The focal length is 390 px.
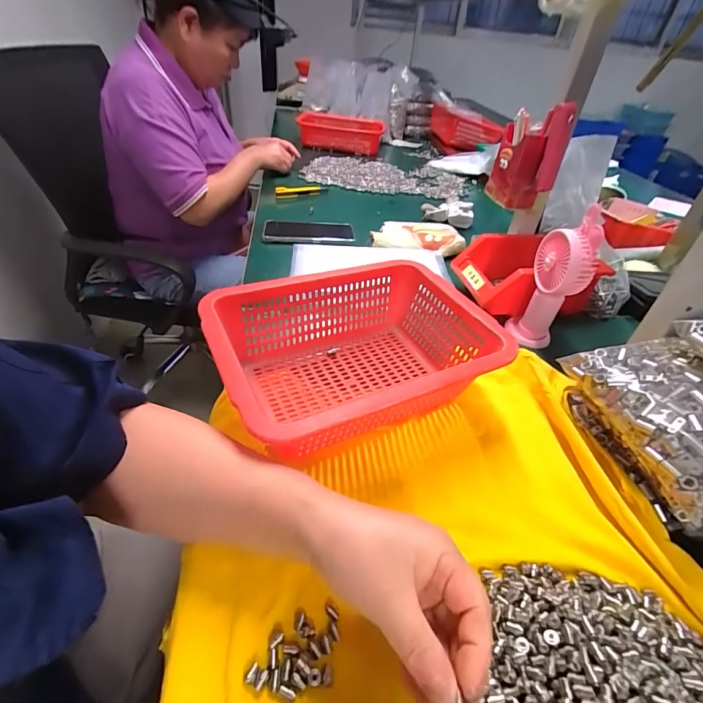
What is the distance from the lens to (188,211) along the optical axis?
854mm

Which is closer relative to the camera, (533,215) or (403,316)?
(403,316)

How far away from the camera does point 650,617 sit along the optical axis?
10.81 inches

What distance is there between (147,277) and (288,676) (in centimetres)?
98.8

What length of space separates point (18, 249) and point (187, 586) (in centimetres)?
112.1

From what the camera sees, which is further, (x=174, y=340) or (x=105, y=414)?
(x=174, y=340)

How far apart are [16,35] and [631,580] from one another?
1426mm

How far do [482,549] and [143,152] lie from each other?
88.2cm

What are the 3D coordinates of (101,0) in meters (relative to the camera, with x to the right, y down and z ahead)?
(-0.518, -0.726, 0.801)

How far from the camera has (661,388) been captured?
0.32 m

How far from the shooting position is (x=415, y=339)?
18.76 inches

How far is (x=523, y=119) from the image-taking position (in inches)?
19.92

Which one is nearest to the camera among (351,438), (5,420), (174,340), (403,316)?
(5,420)

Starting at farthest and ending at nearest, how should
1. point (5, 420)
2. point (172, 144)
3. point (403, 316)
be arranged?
point (172, 144) → point (403, 316) → point (5, 420)

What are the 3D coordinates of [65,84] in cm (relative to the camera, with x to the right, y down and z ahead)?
(-69.7, -65.1, 94.1)

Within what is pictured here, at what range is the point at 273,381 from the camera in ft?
1.34

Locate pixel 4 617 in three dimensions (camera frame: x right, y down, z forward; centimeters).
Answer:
(-16.5, 12.6, 18.4)

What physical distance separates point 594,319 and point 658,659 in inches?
17.69

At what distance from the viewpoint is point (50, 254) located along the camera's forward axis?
999mm

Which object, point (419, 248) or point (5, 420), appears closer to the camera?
point (5, 420)

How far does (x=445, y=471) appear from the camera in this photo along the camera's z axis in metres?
0.35

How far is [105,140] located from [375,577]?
0.95 metres

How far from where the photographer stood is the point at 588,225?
1.386 ft
